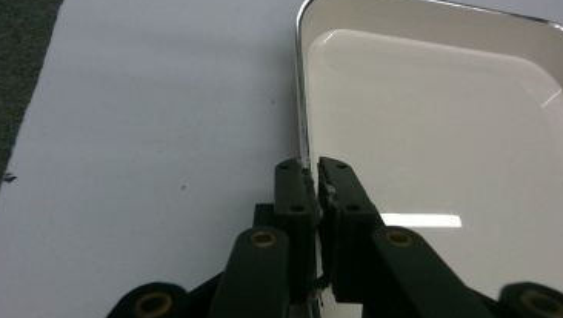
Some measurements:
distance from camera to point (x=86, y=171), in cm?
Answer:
Somewhere near 10.8 centimetres.
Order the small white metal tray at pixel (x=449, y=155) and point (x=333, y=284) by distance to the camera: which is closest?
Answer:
That would be point (x=333, y=284).
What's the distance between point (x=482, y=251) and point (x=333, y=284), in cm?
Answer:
Straight line: 7.7 centimetres.
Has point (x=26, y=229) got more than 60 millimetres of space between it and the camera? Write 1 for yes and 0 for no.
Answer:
1
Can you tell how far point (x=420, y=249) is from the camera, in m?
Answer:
Maybe 0.065 metres.
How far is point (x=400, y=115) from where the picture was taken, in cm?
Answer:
14.9 centimetres.
